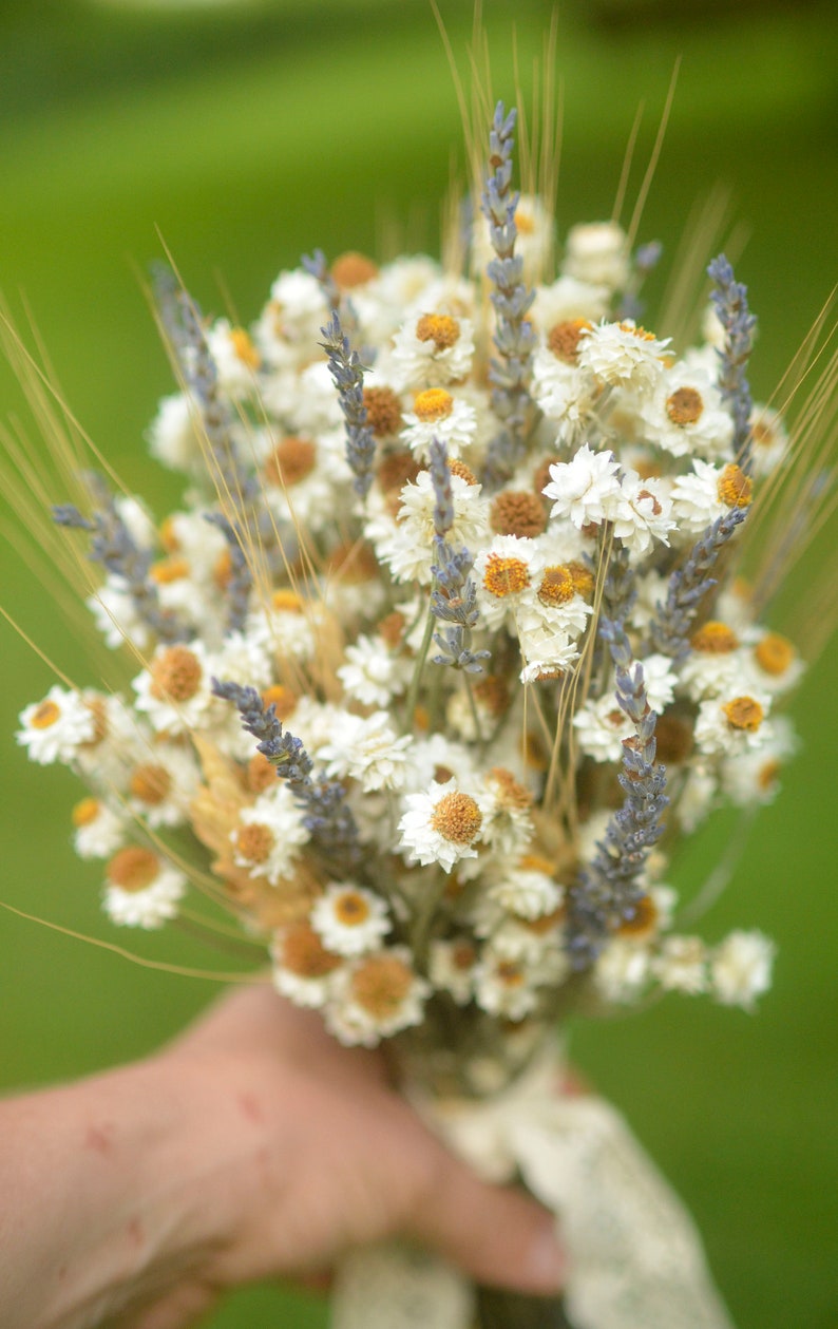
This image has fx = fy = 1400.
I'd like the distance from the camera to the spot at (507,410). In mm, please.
approx. 266 mm

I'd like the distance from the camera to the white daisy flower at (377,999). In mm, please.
approx. 286 mm

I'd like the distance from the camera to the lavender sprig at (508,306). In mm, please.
approx. 251 mm

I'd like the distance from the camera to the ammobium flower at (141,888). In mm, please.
approx. 291 mm

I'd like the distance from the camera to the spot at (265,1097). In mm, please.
approx. 320 mm

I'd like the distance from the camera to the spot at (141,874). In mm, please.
approx. 292 mm

